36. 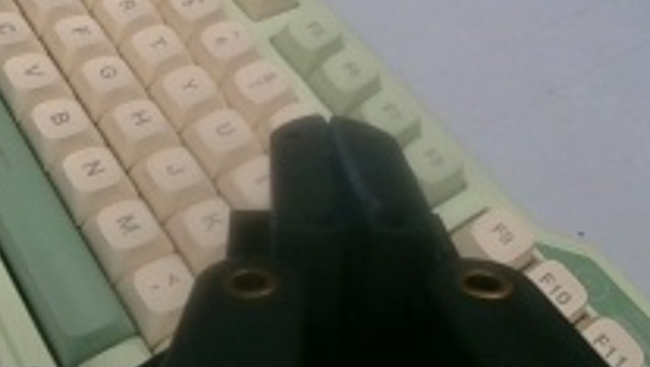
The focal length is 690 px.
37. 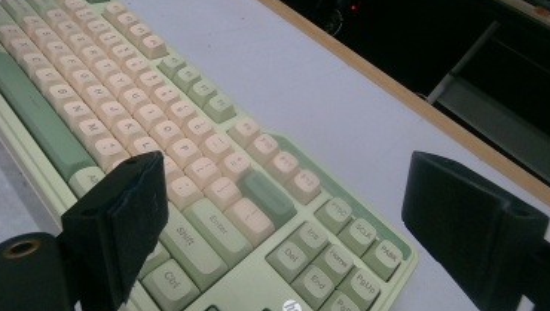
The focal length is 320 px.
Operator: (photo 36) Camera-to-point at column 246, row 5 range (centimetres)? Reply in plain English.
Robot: 22.5 centimetres, roughly.
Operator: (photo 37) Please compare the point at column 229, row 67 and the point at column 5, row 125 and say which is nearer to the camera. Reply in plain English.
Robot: The point at column 5, row 125 is the nearer one.
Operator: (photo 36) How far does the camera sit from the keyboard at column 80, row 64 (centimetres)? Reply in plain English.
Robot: The keyboard at column 80, row 64 sits about 19.5 centimetres away.
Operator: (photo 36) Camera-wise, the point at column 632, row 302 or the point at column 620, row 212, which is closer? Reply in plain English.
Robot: That's the point at column 632, row 302.
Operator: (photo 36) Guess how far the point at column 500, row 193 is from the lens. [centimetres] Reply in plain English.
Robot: About 20.6 centimetres.
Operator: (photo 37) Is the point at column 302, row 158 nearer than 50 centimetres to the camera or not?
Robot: Yes.
